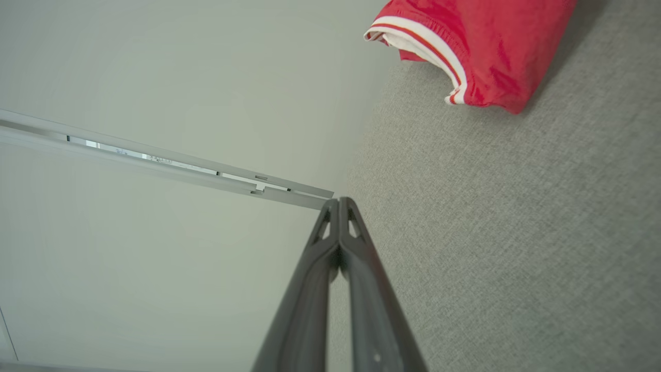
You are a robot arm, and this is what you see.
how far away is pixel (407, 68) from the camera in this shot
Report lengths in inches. 12.6 in
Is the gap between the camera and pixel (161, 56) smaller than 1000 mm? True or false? true
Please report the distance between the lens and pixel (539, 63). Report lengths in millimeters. 131 mm
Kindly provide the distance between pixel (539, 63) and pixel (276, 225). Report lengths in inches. 31.0 in
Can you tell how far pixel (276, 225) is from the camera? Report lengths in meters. 0.839 m
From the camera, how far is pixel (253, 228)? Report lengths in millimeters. 830 mm
